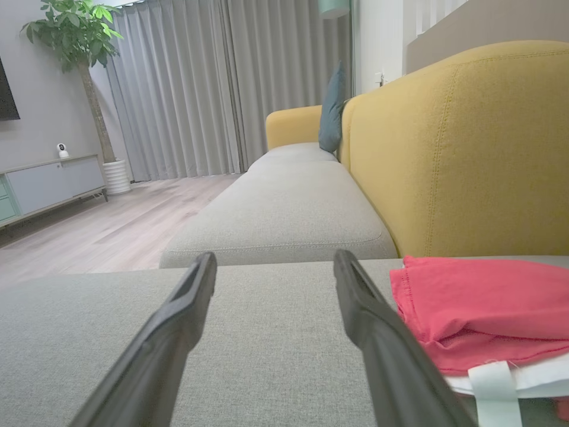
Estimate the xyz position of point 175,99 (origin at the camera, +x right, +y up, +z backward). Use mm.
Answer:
(-1373, 1428, -3727)

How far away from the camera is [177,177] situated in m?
3.999

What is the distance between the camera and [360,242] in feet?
2.065

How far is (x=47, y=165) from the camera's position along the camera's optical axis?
89.80 inches

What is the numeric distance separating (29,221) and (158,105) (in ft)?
6.728

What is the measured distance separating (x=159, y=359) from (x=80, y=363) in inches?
11.78

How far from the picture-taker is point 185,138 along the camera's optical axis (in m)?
3.851

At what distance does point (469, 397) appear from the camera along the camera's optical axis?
7.98 inches

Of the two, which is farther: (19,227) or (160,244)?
(19,227)

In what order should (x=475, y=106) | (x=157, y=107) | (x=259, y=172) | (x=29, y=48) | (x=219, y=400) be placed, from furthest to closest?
(x=157, y=107) → (x=29, y=48) → (x=259, y=172) → (x=475, y=106) → (x=219, y=400)

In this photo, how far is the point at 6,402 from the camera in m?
0.233

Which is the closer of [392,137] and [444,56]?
[392,137]

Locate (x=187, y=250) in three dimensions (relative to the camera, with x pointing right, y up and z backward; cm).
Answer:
(-22.6, -8.6, -66.5)

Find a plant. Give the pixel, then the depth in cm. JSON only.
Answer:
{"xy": [75, 29], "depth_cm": 274.7}

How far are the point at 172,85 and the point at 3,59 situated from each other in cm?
168.2

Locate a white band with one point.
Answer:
(531, 370)

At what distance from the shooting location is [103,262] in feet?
4.828

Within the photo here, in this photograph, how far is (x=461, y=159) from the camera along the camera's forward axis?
19.67 inches

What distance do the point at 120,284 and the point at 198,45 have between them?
3810mm
